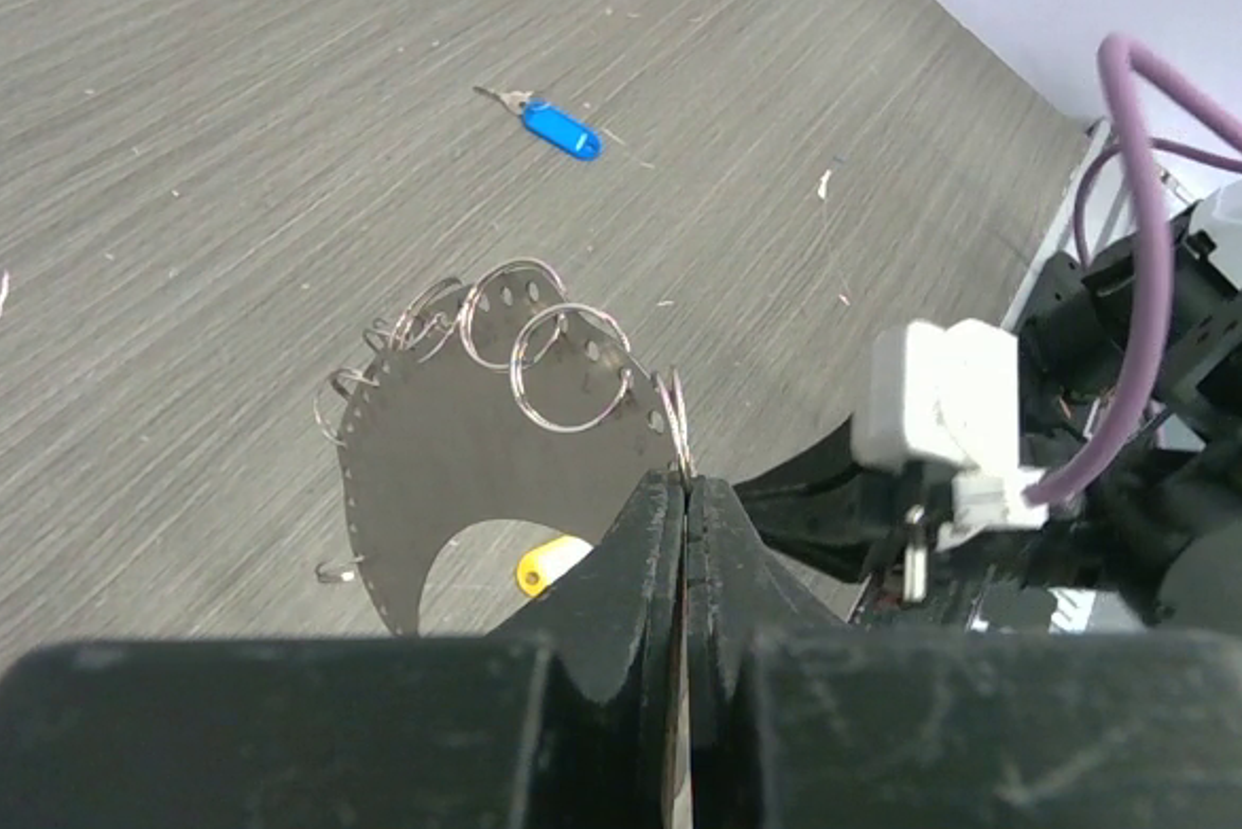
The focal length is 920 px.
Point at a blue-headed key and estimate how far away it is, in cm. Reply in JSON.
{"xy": [547, 124], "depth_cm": 52.4}
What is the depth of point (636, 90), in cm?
57.2
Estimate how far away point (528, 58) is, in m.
0.544
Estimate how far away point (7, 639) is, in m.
0.314
